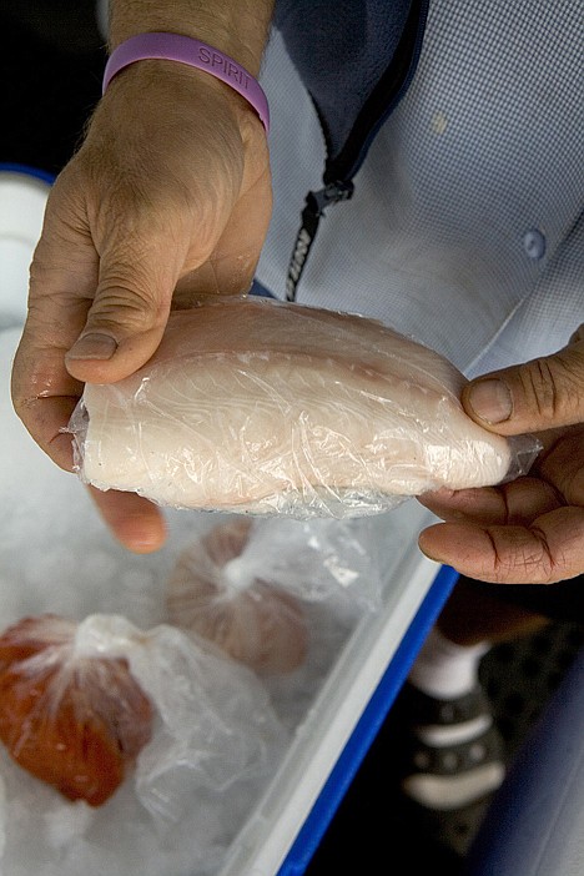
* **depth reading for the clear plastic wrap at 287,418:** 570 mm
* **the point at 418,283 observed depth:** 719 mm
* **distance from camera to the purple silicone wristband:** 603 mm
* **depth to the point at 513,499:** 632 mm
* **the point at 97,594 camera range:** 799 mm
